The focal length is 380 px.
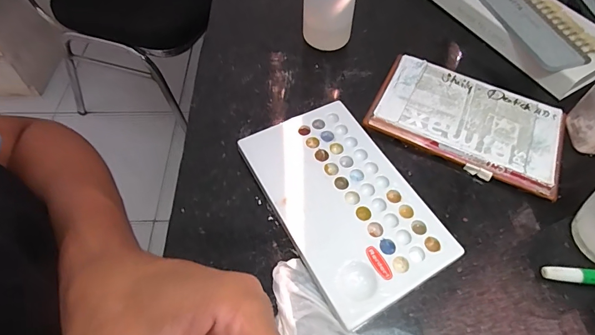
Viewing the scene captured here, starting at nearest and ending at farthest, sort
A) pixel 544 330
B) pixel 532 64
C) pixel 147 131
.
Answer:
pixel 544 330, pixel 532 64, pixel 147 131

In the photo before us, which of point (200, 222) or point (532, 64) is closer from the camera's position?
point (200, 222)

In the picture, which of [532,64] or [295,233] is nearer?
[295,233]

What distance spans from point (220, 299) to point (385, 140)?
0.19 m

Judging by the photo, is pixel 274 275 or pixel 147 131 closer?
pixel 274 275

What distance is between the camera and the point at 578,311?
0.24m

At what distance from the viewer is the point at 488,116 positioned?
304 mm

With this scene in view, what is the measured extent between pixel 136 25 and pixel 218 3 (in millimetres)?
650

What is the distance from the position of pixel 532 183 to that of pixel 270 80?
230mm

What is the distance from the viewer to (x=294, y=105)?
326 millimetres

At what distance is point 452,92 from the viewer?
31.9cm

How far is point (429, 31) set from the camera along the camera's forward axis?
1.251 ft

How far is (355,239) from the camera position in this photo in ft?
0.82

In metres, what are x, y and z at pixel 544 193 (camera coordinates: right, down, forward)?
(0.184, 0.019, 0.275)

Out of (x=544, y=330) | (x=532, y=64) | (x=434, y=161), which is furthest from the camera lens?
(x=532, y=64)

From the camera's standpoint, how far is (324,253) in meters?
0.24

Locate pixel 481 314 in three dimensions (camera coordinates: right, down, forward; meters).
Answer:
(0.114, 0.091, 0.235)

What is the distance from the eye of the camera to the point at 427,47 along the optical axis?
367 mm

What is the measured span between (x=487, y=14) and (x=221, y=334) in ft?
1.23

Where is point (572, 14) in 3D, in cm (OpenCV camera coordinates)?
(26.5, -14.7, 34.2)

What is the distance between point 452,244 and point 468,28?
24.7cm

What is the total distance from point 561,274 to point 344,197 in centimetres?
14.9

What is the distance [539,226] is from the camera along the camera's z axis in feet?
0.88
